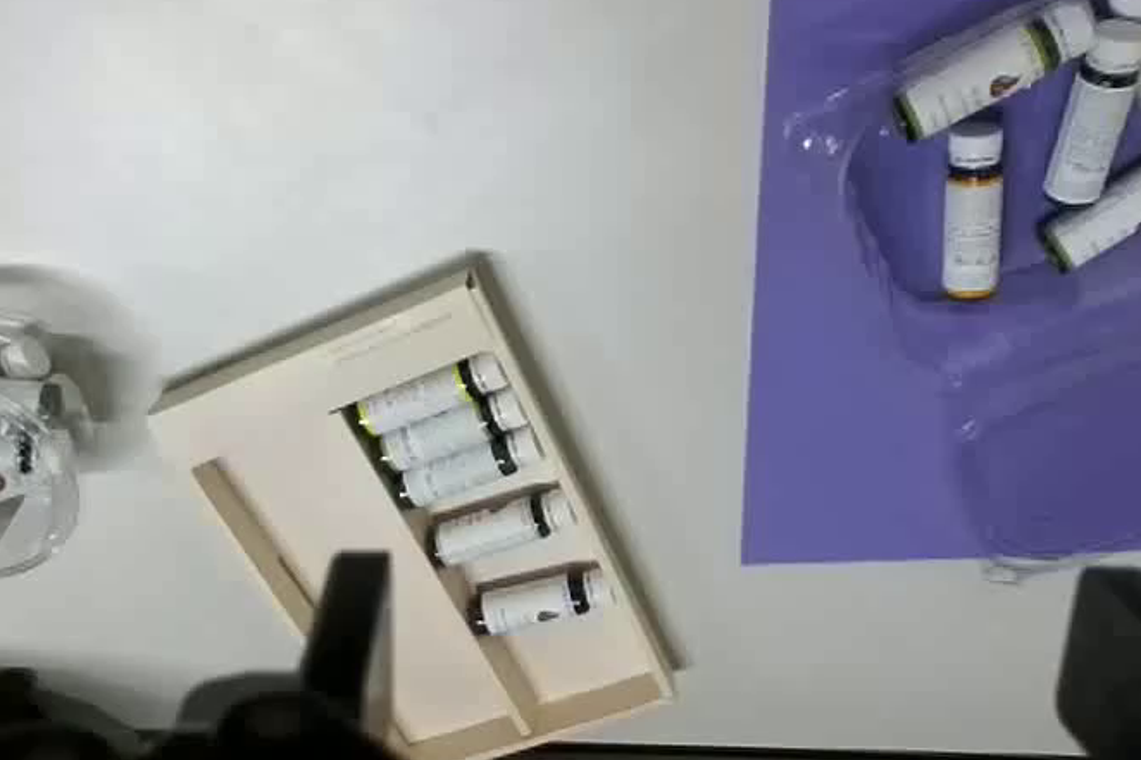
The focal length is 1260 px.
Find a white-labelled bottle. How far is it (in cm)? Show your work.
Location: (1102, 92)
Edges: (1064, 203), (1128, 21)
Size in the image = √((1128 - 1064)² + (203 - 21)²) = 193 px
True size ≈ 8.1 cm
Distance = focal length × true size / size in the image = 1260 × 8.1 / 193 = 52.9 cm
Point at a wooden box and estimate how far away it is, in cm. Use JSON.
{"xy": [252, 419], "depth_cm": 62.9}
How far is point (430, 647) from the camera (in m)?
0.734
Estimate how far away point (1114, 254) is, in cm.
59.7
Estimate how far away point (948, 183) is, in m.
0.566
